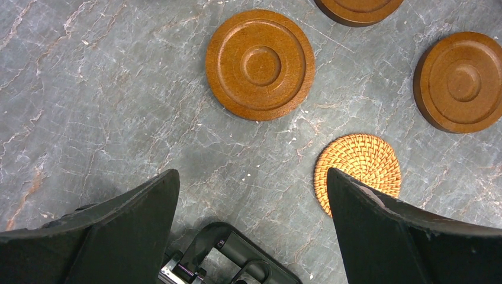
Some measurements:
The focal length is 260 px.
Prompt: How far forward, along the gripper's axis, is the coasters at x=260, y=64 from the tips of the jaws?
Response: 0.144 m.

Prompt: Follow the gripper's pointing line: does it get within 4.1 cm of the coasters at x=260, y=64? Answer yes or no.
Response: Yes.

